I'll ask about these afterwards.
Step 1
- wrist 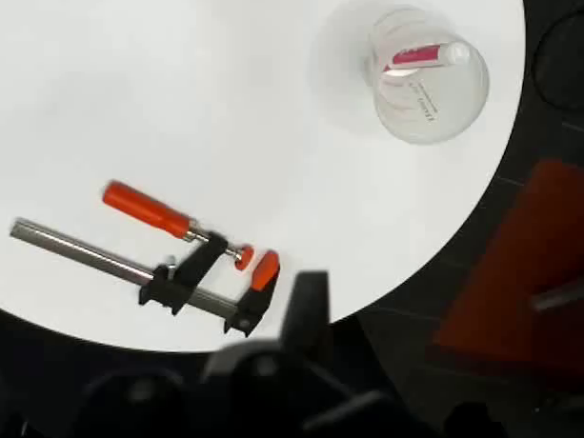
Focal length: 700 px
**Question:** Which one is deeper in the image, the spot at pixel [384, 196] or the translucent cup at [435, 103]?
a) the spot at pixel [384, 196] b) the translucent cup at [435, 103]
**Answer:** a

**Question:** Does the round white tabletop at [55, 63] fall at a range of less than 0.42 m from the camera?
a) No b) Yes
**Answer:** a

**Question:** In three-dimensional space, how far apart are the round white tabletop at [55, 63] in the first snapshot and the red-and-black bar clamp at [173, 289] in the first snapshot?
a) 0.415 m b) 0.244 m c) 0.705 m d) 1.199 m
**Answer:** b

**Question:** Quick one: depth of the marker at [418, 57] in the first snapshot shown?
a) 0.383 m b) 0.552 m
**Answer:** b

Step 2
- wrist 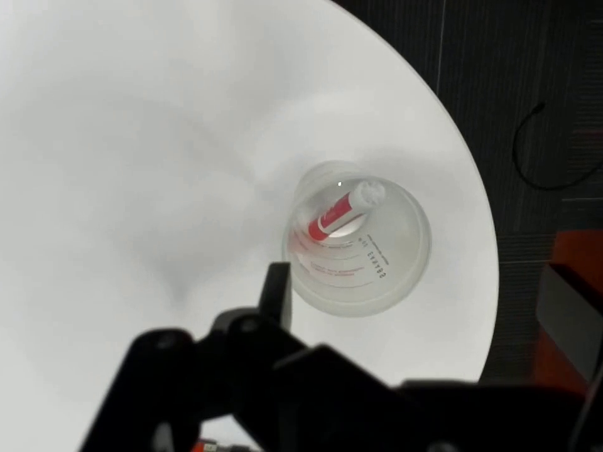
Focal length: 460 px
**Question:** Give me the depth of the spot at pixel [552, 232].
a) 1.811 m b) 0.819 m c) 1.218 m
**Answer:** c

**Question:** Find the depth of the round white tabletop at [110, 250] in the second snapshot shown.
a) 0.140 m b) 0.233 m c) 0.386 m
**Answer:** c

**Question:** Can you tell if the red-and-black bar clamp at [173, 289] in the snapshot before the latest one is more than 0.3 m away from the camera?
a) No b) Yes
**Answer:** b

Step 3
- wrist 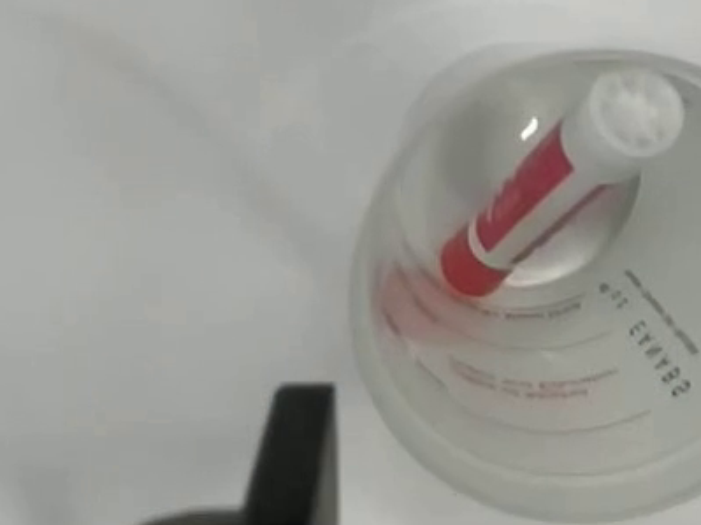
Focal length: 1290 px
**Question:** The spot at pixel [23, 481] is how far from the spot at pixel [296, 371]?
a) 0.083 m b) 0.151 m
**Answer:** a

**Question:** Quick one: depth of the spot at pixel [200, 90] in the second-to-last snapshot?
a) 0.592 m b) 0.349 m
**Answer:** b

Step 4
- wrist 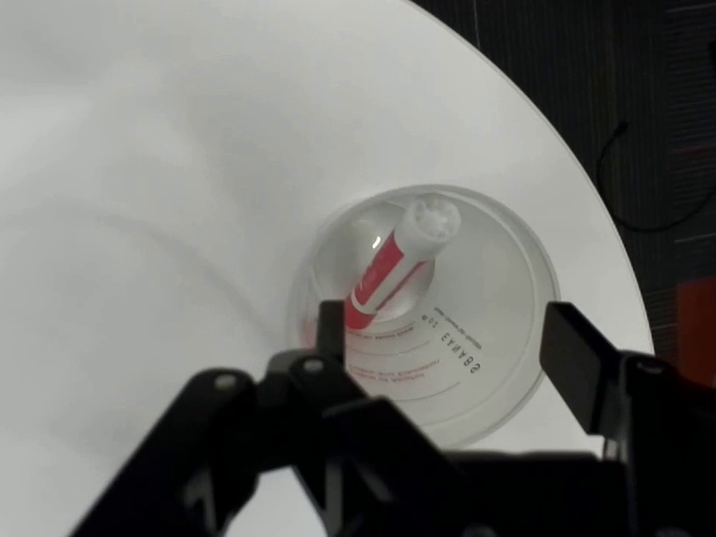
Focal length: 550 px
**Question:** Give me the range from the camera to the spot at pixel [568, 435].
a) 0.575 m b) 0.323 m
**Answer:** b

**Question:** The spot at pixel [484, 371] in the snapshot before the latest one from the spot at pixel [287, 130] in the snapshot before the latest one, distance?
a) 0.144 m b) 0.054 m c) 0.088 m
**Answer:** c

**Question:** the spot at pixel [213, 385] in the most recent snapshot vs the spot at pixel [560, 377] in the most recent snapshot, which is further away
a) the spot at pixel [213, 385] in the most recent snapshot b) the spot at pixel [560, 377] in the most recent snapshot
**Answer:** b

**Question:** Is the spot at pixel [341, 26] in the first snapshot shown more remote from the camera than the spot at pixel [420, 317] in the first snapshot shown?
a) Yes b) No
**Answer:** b

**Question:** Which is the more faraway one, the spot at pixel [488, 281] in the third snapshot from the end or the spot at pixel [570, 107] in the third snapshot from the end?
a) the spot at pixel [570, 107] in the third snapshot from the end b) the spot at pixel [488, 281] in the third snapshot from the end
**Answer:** a

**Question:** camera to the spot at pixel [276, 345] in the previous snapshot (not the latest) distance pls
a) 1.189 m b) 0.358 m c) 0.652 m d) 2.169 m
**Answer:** b

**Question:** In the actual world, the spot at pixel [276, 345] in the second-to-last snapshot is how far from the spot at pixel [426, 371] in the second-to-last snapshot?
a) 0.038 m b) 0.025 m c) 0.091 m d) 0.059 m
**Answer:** c

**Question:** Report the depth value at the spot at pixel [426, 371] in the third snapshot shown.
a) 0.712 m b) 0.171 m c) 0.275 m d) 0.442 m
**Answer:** c

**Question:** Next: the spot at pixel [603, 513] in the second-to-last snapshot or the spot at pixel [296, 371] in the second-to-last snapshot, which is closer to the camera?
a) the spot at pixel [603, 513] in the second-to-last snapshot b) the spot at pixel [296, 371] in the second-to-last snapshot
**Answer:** a

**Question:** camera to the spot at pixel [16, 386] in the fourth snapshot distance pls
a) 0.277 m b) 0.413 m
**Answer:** a

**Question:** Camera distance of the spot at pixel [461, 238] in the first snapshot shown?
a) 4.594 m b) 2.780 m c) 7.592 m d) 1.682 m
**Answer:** d

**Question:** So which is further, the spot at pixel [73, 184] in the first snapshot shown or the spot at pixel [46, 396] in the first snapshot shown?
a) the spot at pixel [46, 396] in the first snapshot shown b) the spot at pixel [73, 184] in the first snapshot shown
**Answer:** a

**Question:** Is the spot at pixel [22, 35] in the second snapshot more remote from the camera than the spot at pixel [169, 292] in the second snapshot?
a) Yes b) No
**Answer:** b

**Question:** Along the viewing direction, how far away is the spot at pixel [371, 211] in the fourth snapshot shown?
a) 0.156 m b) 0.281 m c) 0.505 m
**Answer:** b

